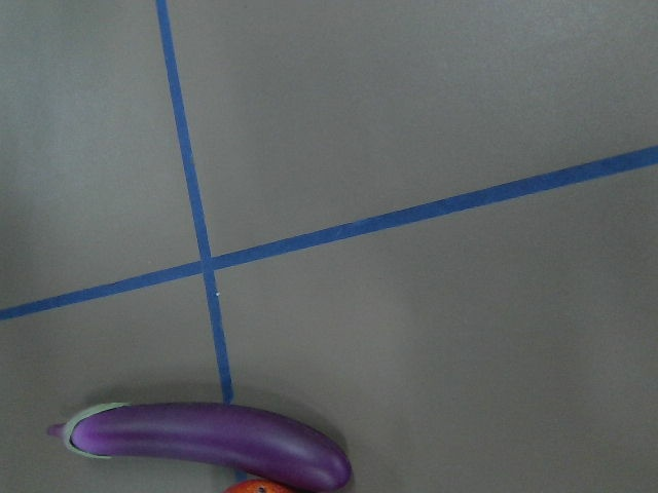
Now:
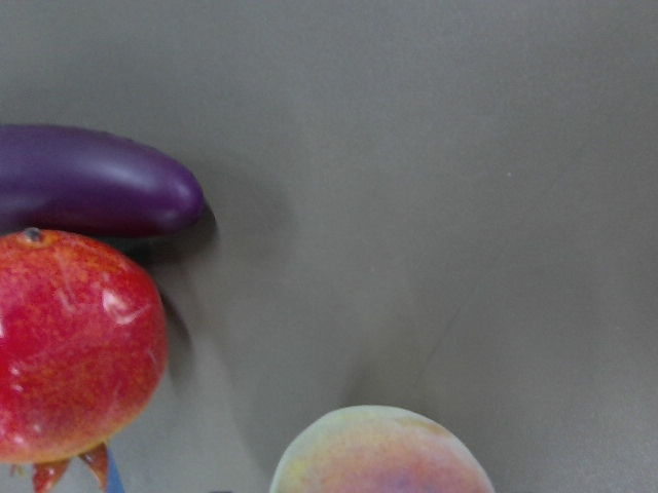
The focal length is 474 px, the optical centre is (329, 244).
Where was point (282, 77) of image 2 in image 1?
[409, 398]
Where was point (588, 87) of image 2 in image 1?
[609, 445]
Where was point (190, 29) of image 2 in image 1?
[355, 357]
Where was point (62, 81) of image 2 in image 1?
[273, 371]
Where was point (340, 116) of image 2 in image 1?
[445, 429]
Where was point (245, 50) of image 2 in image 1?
[388, 377]
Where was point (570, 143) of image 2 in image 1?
[597, 478]
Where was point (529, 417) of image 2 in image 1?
out of view
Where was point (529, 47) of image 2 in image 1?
[570, 413]
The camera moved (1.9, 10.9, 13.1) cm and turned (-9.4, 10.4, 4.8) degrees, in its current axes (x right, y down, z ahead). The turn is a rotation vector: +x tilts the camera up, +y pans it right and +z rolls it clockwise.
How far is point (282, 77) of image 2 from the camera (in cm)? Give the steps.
In image 1: (409, 398)
Lens distortion: small
With the camera's turn undone = (409, 398) rotated by (9.4, -10.4, -4.8) degrees = (330, 311)
Shift in y = 311 - 77 = 234 px
Pixels from centre = 311 - 244 = 67 px
Depth = (focal length * move down - pixels from centre * move ahead) / shift = (474 * 10.9 - 67 * 13.1) / 234 = (5166.6 - 877.7) / 234 = 4288.9 / 234 = 18.3 cm
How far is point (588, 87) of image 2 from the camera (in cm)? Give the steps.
In image 1: (609, 445)
Lens distortion: small
With the camera's turn undone = (609, 445) rotated by (9.4, -10.4, -4.8) degrees = (504, 329)
Shift in y = 329 - 87 = 242 px
Pixels from centre = 329 - 244 = 85 px
Depth = (focal length * move down - pixels from centre * move ahead) / shift = (474 * 10.9 - 85 * 13.1) / 242 = (5166.6 - 1113.5) / 242 = 4053.1 / 242 = 16.7 cm
